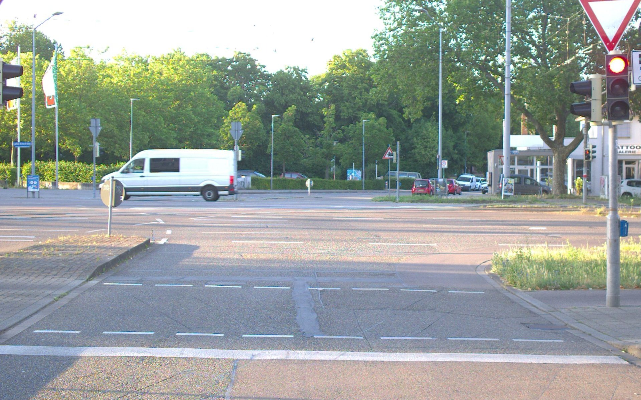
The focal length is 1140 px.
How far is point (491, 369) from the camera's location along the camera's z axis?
9.65 meters

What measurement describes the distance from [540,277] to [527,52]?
163ft

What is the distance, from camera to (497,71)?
2756 inches

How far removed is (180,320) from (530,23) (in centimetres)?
5529

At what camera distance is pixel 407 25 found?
6809 cm

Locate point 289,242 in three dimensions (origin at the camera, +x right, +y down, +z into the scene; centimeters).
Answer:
(-64, 101, 2525)

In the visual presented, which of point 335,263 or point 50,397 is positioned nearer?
point 50,397

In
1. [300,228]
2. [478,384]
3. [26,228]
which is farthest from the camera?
[300,228]

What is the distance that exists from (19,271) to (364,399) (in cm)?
961

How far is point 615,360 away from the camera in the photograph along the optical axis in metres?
10.3

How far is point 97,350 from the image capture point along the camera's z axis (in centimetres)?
1028

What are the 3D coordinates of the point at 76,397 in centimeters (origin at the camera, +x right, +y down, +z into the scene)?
(-172, 143, 814)

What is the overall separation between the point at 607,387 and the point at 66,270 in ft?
32.5

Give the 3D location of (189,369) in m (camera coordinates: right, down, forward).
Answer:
(-1.05, 1.41, 9.31)

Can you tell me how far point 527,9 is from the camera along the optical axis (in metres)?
65.8

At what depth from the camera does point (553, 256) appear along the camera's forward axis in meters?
21.5

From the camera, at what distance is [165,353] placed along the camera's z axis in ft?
33.3

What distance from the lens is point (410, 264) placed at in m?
20.5

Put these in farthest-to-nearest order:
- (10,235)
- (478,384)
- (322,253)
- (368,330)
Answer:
(10,235)
(322,253)
(368,330)
(478,384)

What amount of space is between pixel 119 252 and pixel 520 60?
5143cm

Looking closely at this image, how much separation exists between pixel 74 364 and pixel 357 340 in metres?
3.10

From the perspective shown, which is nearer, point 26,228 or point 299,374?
point 299,374
